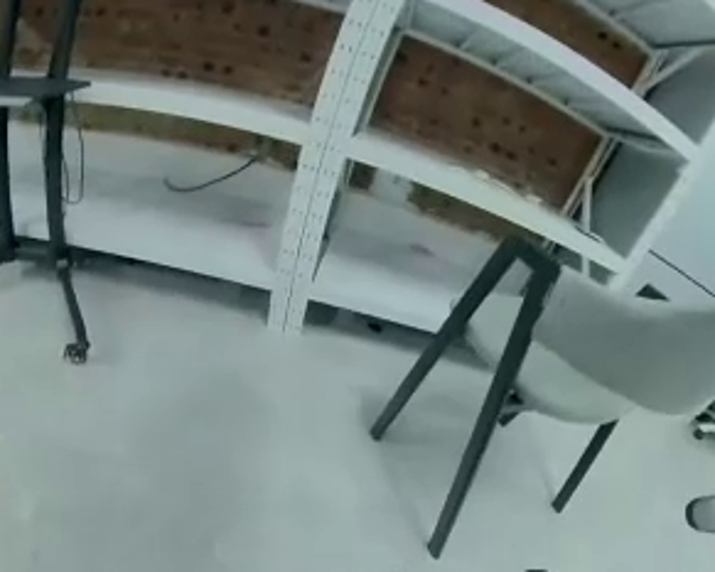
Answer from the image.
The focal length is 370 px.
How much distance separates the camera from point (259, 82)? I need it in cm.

150.0 cm

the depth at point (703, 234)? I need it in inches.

37.5 in

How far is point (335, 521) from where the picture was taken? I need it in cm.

66.1 cm

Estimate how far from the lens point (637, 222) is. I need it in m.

1.020 m

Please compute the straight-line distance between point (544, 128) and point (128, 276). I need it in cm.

164.8 cm

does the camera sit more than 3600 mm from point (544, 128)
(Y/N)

N

